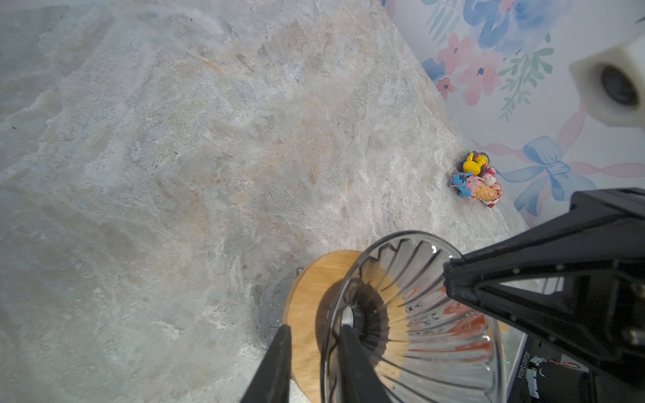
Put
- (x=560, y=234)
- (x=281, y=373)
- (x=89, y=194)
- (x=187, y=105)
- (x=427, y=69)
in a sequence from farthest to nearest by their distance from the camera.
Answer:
(x=427, y=69) → (x=187, y=105) → (x=89, y=194) → (x=560, y=234) → (x=281, y=373)

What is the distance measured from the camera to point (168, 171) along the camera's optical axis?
0.781 ft

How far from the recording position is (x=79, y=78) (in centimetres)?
22.7

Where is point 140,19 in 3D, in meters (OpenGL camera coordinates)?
(-0.209, 0.207, -0.268)

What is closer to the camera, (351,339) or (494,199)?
(351,339)

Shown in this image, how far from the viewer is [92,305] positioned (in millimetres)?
189

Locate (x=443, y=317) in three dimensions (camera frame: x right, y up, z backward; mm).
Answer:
(83, -68, -149)

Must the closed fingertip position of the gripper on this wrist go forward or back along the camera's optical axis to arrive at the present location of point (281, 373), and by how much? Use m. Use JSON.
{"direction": "back", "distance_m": 0.025}

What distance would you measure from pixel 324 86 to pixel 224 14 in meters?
0.164

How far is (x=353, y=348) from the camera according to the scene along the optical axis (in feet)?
0.251

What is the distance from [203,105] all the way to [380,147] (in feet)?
0.859

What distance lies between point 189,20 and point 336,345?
0.384 m

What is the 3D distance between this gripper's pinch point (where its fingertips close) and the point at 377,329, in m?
0.097

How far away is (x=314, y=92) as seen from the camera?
347 mm

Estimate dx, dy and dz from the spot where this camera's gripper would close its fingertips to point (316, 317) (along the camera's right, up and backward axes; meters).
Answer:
(0.000, -0.020, -0.059)

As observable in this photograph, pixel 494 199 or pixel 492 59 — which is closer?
pixel 494 199

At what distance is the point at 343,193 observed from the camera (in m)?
0.320

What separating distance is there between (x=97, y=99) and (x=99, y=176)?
7.9 centimetres

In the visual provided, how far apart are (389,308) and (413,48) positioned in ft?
1.923

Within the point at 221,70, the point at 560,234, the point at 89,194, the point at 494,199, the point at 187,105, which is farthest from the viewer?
the point at 494,199

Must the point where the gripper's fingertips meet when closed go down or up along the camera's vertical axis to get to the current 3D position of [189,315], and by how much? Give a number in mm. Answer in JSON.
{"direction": "down", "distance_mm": 46}

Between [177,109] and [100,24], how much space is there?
0.116 meters

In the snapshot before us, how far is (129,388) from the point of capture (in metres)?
0.185

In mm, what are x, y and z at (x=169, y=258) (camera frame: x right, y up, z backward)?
(-143, -48, -219)

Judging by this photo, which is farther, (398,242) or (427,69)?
(427,69)

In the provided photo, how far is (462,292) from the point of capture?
0.419 ft

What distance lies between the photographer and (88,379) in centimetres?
17.7
